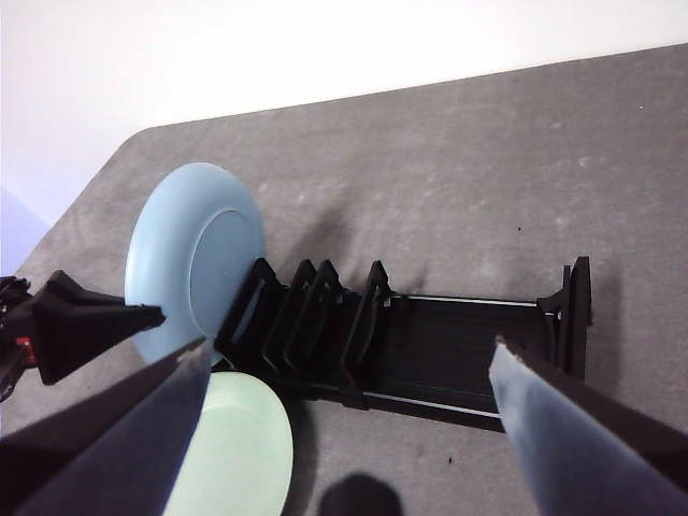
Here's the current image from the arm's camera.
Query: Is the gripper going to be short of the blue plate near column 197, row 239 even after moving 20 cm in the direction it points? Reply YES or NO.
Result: YES
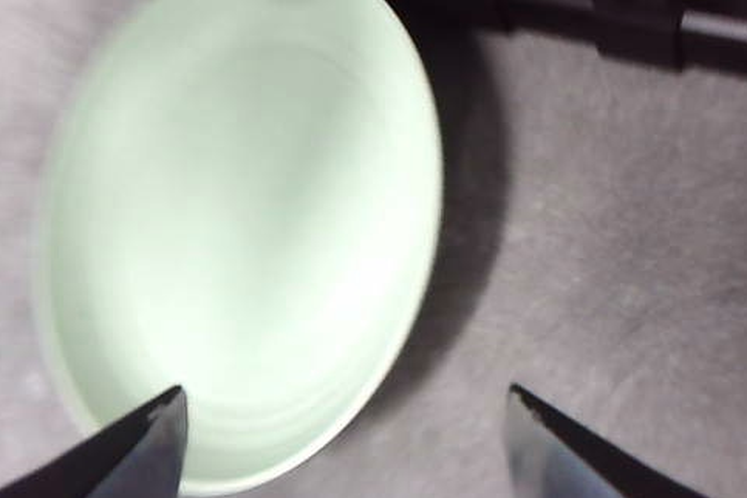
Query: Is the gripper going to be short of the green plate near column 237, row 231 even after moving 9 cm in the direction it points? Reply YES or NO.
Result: YES
